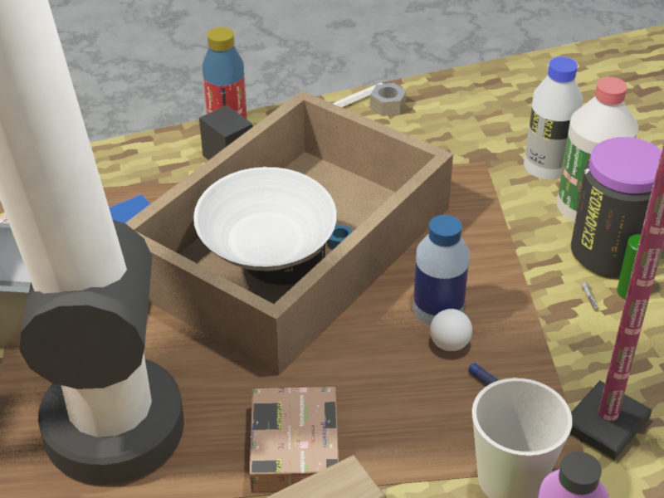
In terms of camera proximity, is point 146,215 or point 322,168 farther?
point 322,168

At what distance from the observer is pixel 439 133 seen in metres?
1.340

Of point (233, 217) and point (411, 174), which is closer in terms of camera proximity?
point (233, 217)

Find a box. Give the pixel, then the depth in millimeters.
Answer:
(291, 436), 968 millimeters

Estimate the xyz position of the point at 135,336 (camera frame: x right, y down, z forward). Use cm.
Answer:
(-14.9, 6.6, 85.7)

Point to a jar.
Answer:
(612, 202)

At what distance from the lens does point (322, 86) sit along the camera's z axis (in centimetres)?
253.8

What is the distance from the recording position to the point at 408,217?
115.6 centimetres

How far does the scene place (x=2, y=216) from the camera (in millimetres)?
1225

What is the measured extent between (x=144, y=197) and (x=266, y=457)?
408 millimetres

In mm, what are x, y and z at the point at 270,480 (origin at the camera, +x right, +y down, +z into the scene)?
(-52, 194, 946)

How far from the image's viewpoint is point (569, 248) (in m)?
1.188

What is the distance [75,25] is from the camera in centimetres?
273.5

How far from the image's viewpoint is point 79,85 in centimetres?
254.0

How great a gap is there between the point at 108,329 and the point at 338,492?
0.222 m

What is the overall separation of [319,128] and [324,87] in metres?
1.286

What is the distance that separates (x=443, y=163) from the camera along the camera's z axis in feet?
3.849

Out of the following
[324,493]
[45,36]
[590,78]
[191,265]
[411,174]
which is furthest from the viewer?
[590,78]

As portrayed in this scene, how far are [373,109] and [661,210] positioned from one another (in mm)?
590
